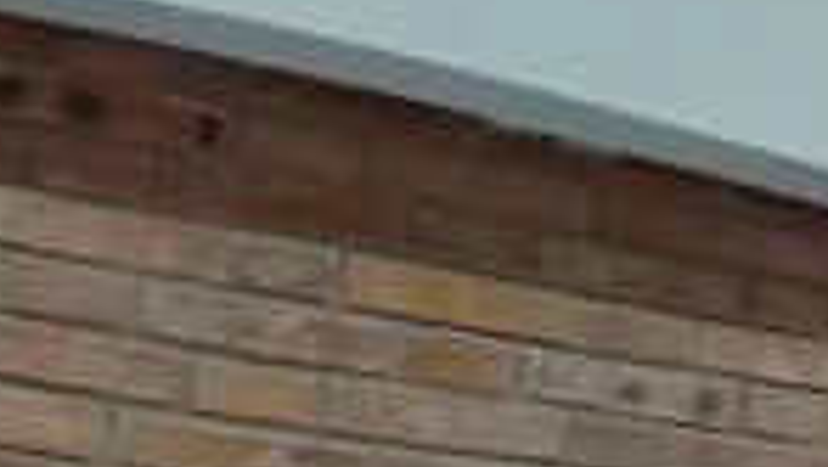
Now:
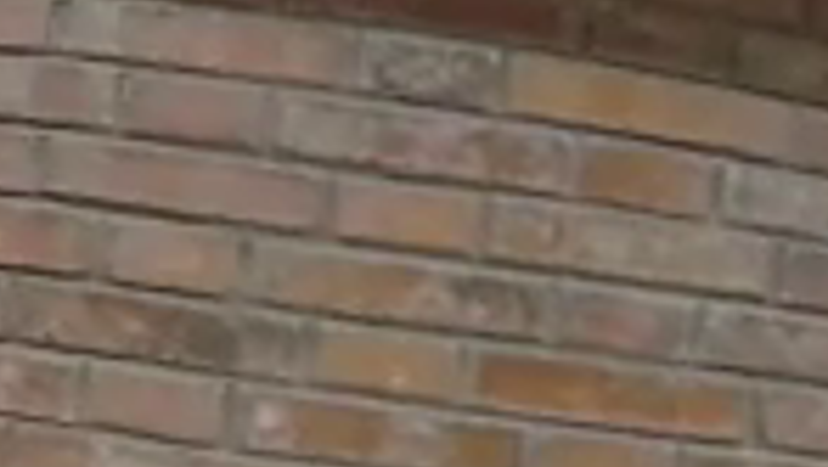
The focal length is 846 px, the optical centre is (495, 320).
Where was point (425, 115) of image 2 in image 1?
[271, 305]
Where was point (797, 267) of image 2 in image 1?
[589, 435]
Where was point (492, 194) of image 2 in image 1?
[328, 374]
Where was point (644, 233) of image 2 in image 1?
[459, 408]
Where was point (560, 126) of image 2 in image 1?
[387, 317]
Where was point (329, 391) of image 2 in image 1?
out of view
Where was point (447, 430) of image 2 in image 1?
out of view
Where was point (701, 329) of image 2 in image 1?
out of view
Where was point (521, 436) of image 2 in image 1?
out of view
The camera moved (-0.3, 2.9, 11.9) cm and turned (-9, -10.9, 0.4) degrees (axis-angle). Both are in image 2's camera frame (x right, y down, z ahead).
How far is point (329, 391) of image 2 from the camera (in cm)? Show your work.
Same point in image 1: out of view, so can't triangulate
Depth by eye ≈ 65.7 cm
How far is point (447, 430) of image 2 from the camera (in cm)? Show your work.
Same point in image 1: out of view, so can't triangulate
Depth by eye ≈ 66.5 cm
